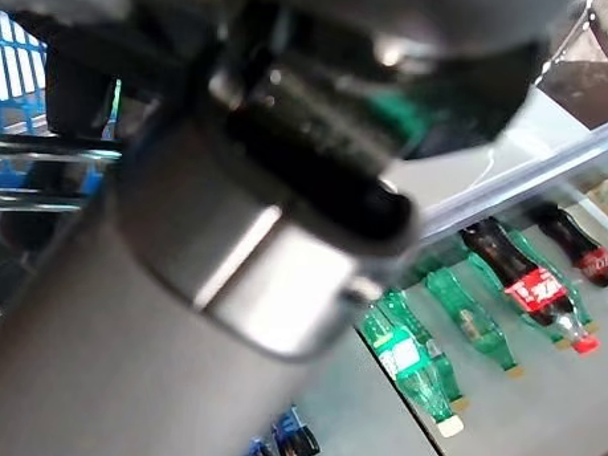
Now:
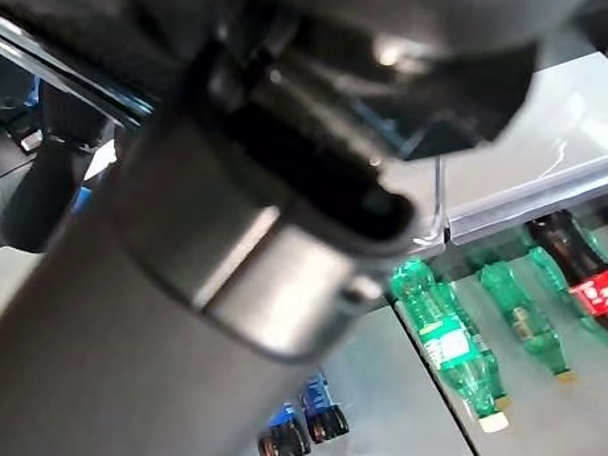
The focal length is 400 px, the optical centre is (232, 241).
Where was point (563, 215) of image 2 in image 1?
[490, 222]
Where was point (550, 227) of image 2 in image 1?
[479, 234]
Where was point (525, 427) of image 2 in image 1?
[483, 426]
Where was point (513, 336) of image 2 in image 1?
[463, 337]
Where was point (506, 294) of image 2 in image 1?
[452, 298]
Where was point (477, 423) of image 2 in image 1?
[436, 428]
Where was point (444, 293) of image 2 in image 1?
[395, 303]
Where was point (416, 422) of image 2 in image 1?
[383, 432]
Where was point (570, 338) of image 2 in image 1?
[514, 334]
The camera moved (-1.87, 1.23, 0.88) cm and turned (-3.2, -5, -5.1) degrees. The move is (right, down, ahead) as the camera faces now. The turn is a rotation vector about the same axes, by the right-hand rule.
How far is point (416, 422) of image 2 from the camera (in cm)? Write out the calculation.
Same point in image 1: (383, 432)
Lens distortion: small
Corrected for the turn = (383, 432) rotated by (3.2, 5, 5.1) degrees = (403, 426)
Shift in x = 403 - 416 = -13 px
Pixels from centre = 403 - 232 = 171 px
Depth = (focal length * move right - pixels from centre * move ahead) / shift = (400 * (-1.87) - 171 * 0.88) / (-13) = (-748 - 150.48) / (-13) = -898.48 / (-13) = 69.1 cm
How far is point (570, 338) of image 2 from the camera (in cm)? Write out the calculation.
Same point in image 1: (514, 334)
Lens distortion: small
Corrected for the turn = (514, 334) rotated by (3.2, 5, 5.1) degrees = (556, 344)
Shift in x = 556 - 570 = -14 px
Pixels from centre = 556 - 232 = 324 px
Depth = (focal length * move right - pixels from centre * move ahead) / shift = (400 * (-1.87) - 324 * 0.88) / (-14) = (-748 - 285.12) / (-14) = -1033.12 / (-14) = 73.8 cm
